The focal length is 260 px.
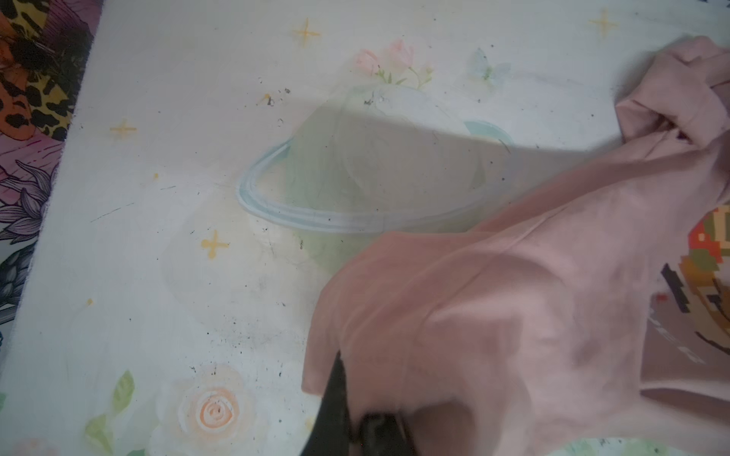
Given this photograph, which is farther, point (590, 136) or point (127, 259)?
point (590, 136)

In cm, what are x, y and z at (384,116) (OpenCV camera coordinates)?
(2.9, -9.7, 25.8)

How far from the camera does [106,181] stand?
237mm

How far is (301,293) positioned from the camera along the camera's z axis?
9.20 inches

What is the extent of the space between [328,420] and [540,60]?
1.178ft

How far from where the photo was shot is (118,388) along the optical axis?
217mm

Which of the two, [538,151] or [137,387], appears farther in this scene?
[538,151]

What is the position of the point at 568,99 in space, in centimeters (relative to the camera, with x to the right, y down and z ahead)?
(22.6, -11.8, 27.1)

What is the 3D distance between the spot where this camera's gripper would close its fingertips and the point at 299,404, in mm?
169

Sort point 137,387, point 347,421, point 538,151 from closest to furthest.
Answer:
point 347,421, point 137,387, point 538,151

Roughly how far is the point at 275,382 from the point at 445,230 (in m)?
0.201

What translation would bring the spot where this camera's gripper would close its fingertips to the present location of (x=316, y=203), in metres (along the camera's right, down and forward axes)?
(-0.037, -0.065, 0.150)

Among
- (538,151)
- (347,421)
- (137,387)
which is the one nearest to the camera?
(347,421)

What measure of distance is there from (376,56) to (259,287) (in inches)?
9.59

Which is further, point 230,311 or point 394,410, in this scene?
point 230,311

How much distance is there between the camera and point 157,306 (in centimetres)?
22.6

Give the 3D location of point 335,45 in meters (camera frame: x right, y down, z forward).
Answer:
(-0.020, -0.168, 0.264)

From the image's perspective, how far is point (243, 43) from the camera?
0.260 meters

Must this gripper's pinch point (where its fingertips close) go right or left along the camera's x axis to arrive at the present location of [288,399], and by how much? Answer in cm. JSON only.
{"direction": "left", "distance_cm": 5.7}

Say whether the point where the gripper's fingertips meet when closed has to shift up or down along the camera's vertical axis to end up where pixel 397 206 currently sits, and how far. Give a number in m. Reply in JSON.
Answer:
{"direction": "up", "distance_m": 0.063}

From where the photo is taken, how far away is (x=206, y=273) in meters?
0.232

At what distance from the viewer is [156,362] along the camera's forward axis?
22.1 cm

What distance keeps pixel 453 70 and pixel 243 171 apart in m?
0.234

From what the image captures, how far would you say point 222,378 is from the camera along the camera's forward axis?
0.222 meters

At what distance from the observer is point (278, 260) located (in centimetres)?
23.6

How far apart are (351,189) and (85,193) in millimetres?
244

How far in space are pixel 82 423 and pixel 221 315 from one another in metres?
0.134
